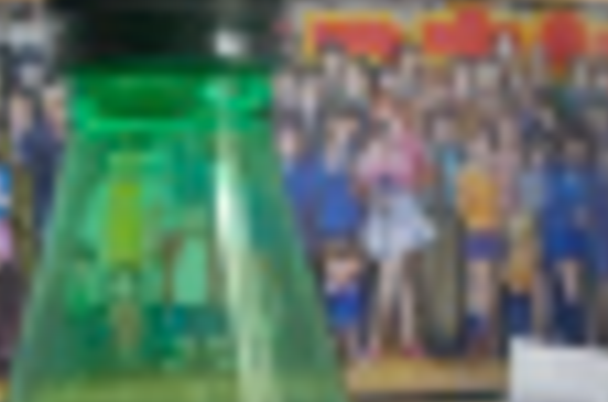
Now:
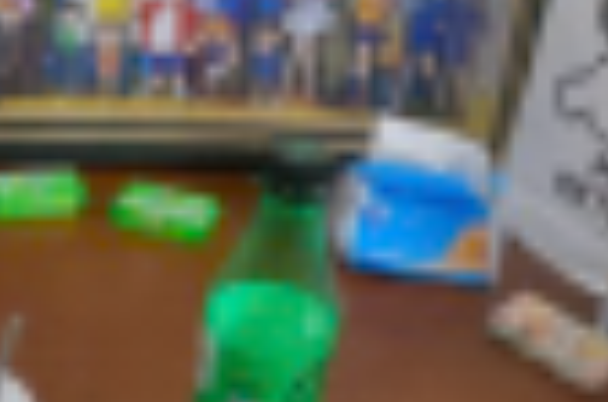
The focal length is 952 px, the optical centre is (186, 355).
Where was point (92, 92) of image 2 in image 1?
[108, 370]
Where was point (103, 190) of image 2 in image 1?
out of view
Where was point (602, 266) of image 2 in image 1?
out of view
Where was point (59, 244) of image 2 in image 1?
out of view
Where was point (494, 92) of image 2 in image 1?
out of view
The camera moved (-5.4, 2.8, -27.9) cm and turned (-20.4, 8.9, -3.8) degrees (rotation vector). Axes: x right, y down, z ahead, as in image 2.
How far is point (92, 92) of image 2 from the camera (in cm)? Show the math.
Same point in image 1: (108, 370)
Lens distortion: too large to triangulate
Depth ≈ 84.1 cm
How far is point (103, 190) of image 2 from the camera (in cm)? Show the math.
Same point in image 1: out of view, so can't triangulate
Depth ≈ 84.6 cm
